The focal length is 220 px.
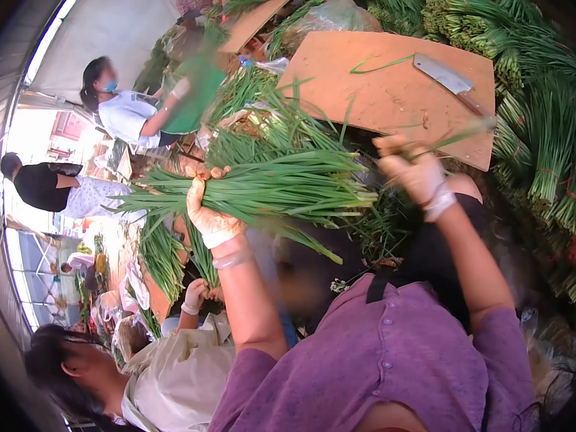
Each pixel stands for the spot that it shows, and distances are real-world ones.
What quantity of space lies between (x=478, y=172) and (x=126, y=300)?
6.321 ft

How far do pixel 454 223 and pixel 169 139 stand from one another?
1362 mm

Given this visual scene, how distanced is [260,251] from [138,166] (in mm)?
1990

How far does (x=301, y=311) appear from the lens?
654 mm

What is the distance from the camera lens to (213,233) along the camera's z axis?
12.65 inches

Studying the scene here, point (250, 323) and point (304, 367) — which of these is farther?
point (250, 323)

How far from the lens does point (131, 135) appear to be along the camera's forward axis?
2.864 feet

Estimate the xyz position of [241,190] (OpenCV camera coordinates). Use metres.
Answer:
(-0.070, -0.037, 0.323)

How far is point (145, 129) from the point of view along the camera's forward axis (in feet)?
2.958

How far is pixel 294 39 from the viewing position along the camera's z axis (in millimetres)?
876

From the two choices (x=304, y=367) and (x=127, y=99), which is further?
(x=127, y=99)

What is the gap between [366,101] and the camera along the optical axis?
506mm

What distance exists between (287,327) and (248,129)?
2.134 ft

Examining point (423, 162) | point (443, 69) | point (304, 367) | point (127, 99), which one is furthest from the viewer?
point (127, 99)

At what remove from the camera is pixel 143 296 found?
0.930m

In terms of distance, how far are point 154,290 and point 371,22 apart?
1.784 m

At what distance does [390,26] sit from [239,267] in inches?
55.74

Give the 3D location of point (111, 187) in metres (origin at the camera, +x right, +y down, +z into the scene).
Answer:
(-1.225, -0.185, 1.156)

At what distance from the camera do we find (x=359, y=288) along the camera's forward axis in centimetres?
41.0

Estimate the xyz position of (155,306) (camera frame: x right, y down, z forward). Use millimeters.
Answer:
(-651, 447, 879)

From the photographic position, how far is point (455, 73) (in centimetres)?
37.1

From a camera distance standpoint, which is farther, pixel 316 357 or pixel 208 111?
pixel 208 111

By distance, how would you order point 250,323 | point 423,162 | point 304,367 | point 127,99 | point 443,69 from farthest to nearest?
point 127,99, point 443,69, point 250,323, point 423,162, point 304,367
